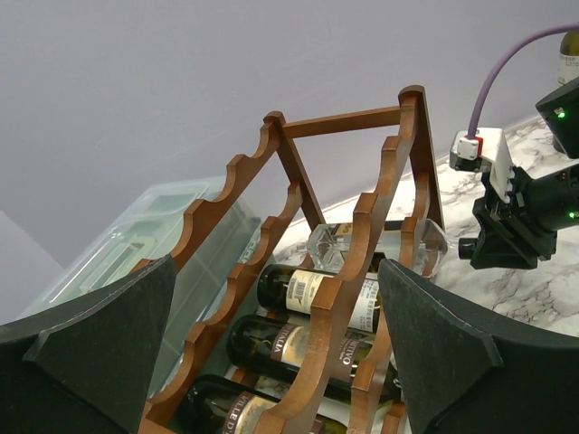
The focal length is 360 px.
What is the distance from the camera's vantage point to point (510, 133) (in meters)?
0.742

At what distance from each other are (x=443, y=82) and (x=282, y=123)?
0.370 m

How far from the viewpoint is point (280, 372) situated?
1.386 ft

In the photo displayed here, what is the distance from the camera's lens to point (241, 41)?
578mm

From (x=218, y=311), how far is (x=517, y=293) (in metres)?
0.392

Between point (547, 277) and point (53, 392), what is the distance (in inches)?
21.87

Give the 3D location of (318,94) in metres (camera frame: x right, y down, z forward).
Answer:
(0.048, -0.233, 0.649)

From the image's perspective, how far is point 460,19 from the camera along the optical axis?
2.066 feet

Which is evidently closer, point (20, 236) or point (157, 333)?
point (157, 333)

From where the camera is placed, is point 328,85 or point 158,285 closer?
point 158,285

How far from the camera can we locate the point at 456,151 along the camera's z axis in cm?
36.0

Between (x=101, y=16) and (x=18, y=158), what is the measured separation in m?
0.279

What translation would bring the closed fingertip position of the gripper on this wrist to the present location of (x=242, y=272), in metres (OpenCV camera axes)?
(-0.059, 0.049, 0.321)

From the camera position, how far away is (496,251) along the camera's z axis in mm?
395

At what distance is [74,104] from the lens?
574mm

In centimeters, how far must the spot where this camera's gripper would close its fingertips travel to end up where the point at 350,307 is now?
12.1

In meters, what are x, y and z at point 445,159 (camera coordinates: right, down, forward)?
(0.326, -0.132, 0.752)

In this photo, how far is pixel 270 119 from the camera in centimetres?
52.3

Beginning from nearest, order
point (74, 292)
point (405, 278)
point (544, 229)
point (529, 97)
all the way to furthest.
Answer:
point (405, 278) → point (544, 229) → point (74, 292) → point (529, 97)

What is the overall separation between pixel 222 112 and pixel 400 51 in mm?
341

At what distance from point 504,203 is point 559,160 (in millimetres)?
392

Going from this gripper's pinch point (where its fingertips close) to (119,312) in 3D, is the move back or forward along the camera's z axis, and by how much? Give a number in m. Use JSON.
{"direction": "back", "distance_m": 0.048}

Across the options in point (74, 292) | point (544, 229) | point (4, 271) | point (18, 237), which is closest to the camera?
point (544, 229)

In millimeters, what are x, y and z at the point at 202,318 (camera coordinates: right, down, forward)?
(-119, 129, 468)

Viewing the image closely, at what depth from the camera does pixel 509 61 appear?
2.266 feet

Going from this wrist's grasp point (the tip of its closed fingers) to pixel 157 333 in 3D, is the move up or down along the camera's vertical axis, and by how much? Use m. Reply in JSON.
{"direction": "down", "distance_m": 0.022}

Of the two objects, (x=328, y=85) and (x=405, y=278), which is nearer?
(x=405, y=278)
